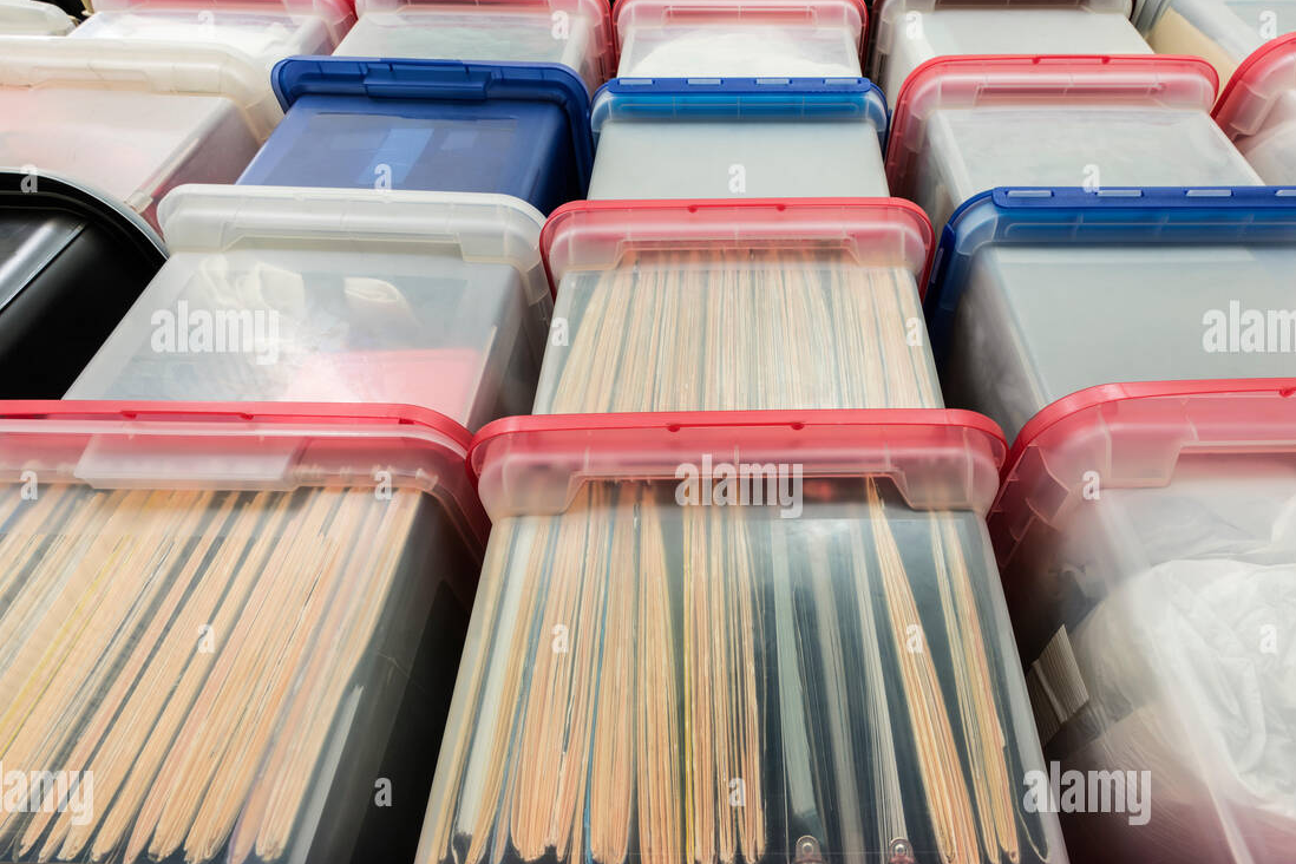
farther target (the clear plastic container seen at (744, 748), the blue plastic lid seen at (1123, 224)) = The blue plastic lid.
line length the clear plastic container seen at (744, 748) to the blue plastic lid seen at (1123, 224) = 66.0 cm.
